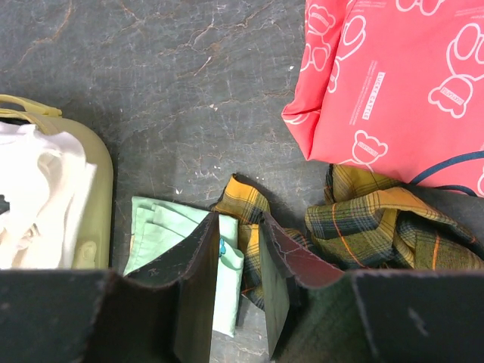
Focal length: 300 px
In a list sorted by increasing x-coordinate, would an object exactly at the image centre come after or before the mint-green cloth near (162, 223)?
after
If the yellow plaid garment near (372, 223) were knocked straight sideways toward the closer of the photo's left and right edges, which edge would it head for, left or right?
right
